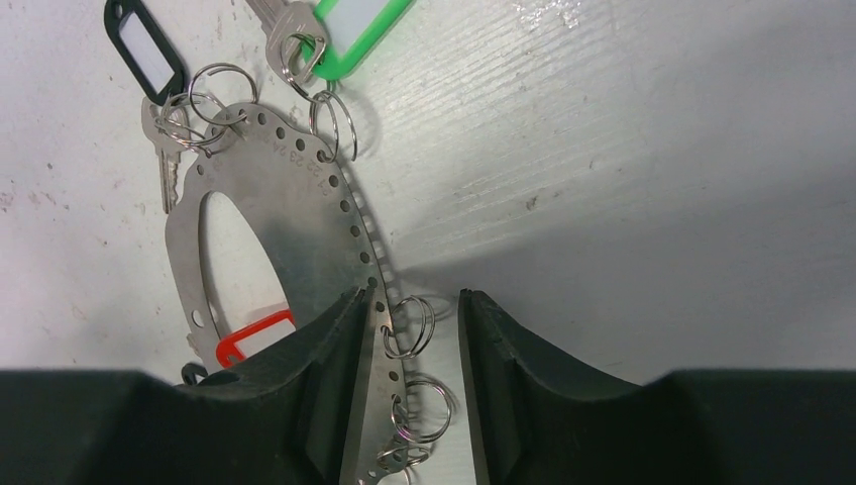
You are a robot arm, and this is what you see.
Q1. To touch the green-tagged key near <354, 24> and then the black-tagged key near <143, 52>, should the gripper travel to the right or left?
A1. Left.

Q2. If a tool sits on the left side of the black-tagged key near <143, 52> in the camera's view and pushes it sideways, will the black-tagged key near <143, 52> move away from the gripper?
A2. No.

